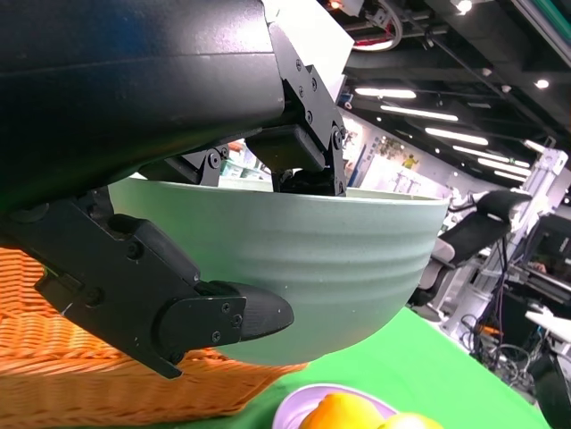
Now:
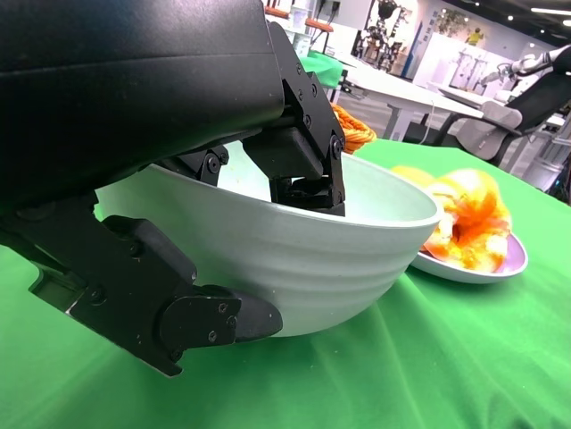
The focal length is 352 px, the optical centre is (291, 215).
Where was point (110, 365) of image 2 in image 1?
out of view
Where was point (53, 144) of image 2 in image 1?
on the gripper
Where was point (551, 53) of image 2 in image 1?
[474, 195]
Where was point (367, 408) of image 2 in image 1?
out of view
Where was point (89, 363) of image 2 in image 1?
out of view
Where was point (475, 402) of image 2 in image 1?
out of view
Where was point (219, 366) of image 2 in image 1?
out of view
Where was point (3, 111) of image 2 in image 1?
on the gripper
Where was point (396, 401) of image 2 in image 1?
out of view
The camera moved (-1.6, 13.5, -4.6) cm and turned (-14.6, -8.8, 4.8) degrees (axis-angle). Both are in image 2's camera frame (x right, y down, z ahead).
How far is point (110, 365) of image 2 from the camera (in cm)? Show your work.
Same point in image 1: out of view, so can't triangulate
Estimated depth ≈ 18.7 cm
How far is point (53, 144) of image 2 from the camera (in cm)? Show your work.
Same point in image 1: it moves with the camera, so can't triangulate
Estimated depth ≈ 4.6 cm
